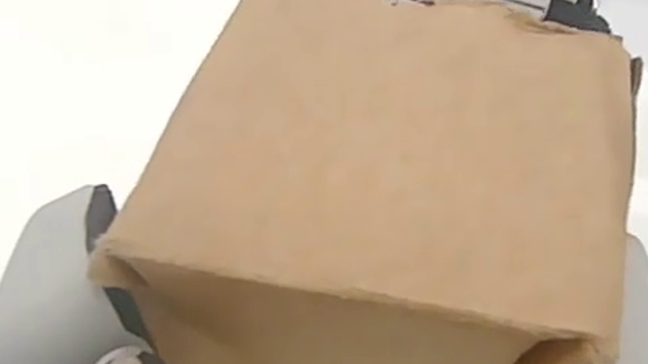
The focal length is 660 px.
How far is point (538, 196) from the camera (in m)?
0.096
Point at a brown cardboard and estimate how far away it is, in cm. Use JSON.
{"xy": [366, 244], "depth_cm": 8.7}
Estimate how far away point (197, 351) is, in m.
0.102
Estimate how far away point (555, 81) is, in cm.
11.3
